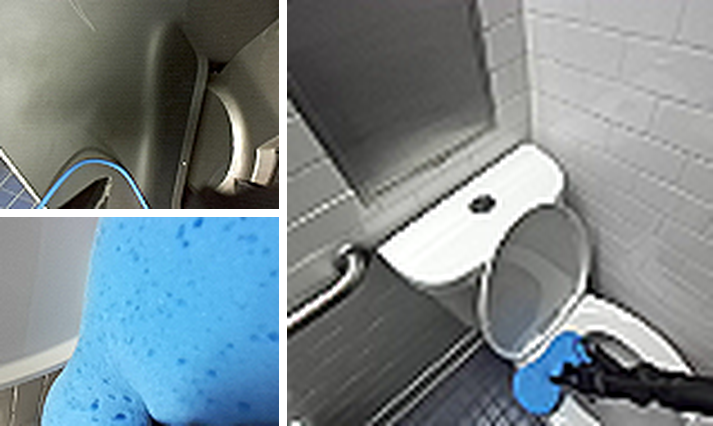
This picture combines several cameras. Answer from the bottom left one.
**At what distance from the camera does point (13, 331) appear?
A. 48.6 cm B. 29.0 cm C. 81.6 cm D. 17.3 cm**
D.

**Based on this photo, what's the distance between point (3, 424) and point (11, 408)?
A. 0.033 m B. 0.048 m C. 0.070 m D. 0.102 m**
C.

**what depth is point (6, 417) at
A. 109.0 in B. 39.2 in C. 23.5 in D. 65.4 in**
C.

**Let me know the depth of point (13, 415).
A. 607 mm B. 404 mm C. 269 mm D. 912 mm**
A.

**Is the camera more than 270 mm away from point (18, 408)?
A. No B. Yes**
B.

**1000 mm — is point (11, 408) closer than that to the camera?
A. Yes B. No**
A.

